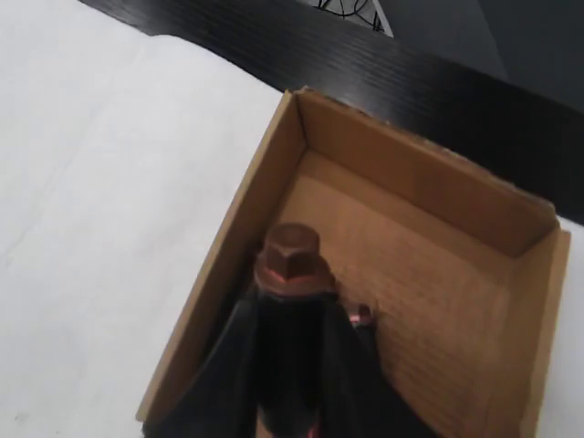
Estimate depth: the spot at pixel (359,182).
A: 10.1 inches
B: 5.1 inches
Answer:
A
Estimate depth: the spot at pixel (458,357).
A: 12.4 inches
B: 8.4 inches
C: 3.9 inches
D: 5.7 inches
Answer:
B
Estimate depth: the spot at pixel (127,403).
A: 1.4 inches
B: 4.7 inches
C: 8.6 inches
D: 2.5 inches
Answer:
C
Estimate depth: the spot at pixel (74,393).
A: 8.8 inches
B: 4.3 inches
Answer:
A
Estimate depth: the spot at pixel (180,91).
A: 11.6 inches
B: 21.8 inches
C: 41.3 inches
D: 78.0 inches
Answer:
A
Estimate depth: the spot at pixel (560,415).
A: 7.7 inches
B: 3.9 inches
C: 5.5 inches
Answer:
A
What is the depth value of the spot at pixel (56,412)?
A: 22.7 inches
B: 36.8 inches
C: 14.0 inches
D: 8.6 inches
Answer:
D
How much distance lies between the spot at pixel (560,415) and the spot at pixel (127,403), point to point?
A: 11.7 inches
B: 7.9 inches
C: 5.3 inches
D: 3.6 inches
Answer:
B
